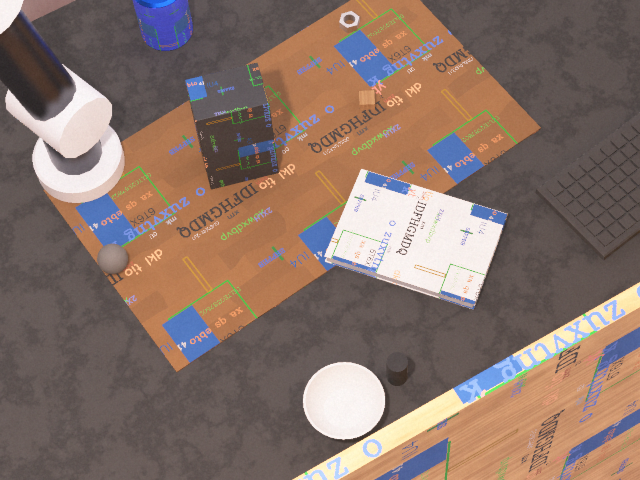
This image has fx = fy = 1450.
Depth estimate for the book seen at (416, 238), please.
Maybe 188 cm.

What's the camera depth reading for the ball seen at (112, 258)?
That's 186 cm.

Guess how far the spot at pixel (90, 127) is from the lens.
Maybe 183 cm.

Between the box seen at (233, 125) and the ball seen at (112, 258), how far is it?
Approximately 23 cm.

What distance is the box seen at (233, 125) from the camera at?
That's 182 cm.

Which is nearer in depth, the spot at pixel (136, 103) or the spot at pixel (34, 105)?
The spot at pixel (34, 105) sits closer.

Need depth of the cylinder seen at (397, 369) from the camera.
177 cm or so.

